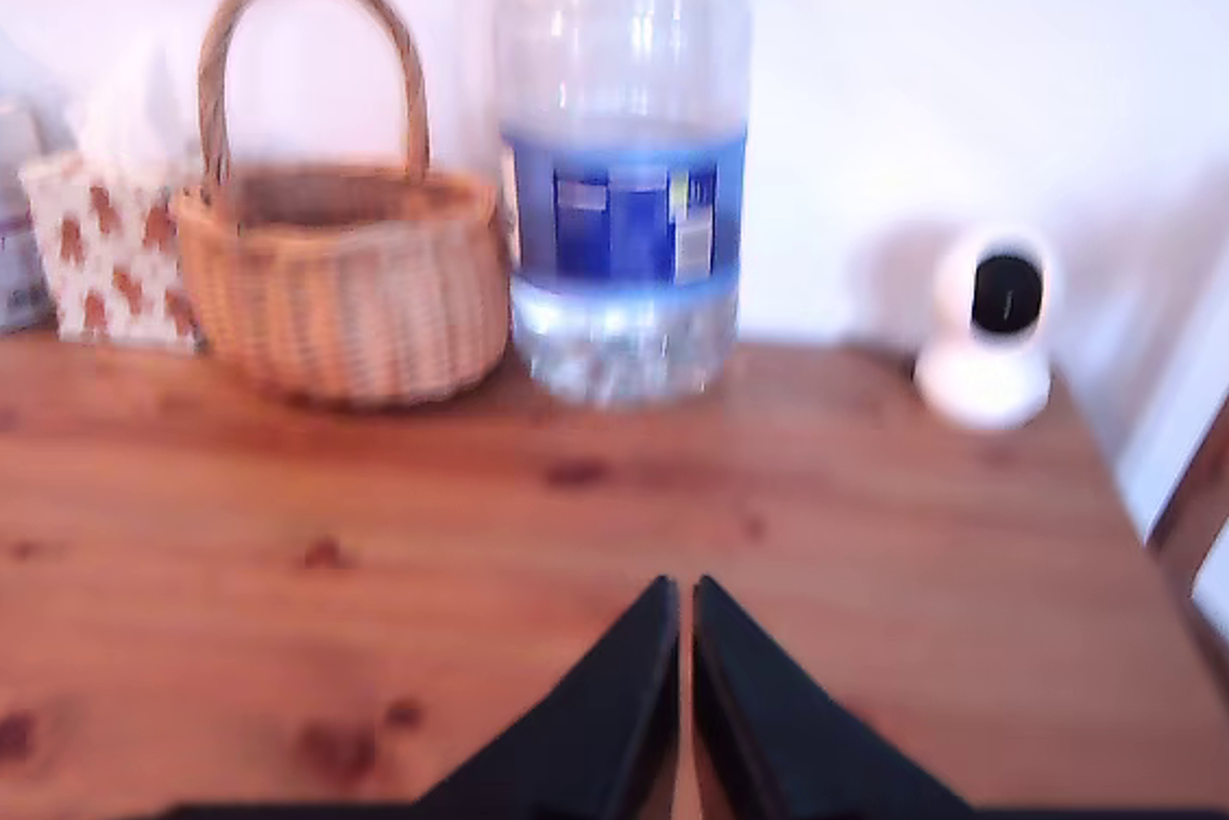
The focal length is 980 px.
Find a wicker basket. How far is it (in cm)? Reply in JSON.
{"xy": [345, 284], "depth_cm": 57.7}
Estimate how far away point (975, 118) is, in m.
0.65
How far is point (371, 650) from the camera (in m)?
0.43
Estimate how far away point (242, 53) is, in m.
0.70
